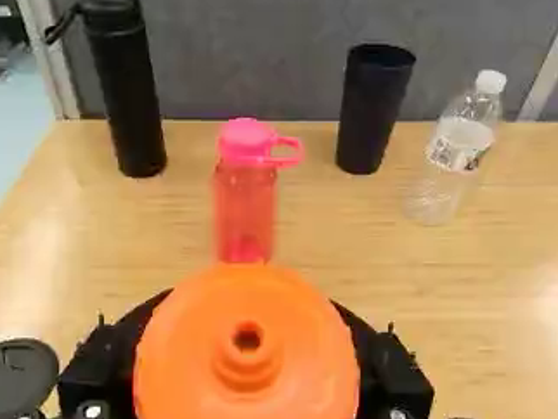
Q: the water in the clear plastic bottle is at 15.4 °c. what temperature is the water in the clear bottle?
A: 15.4 °c
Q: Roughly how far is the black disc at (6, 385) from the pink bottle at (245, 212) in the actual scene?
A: About 28.0 cm.
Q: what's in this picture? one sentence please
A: a few bottles and a dark cup stand on a wooden table, with a round orange object at the bottom between black gripper parts.
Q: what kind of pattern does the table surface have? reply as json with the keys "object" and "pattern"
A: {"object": "table", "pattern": "wood grain"}
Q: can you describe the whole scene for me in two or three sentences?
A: a light wooden table holds a tall black bottle, a pink bottle, a black cup and a clear plastic bottle with a white cap. a gray panel stands behind the table. in the foreground there's a rounded orange object with a hole in its middle, with black gripper parts on either side.
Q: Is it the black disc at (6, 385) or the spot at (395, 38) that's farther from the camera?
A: It would be the spot at (395, 38).
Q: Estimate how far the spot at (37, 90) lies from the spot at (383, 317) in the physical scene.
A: Estimated: 259.9 cm.
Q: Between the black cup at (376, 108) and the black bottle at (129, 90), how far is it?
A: About 33.1 cm apart.
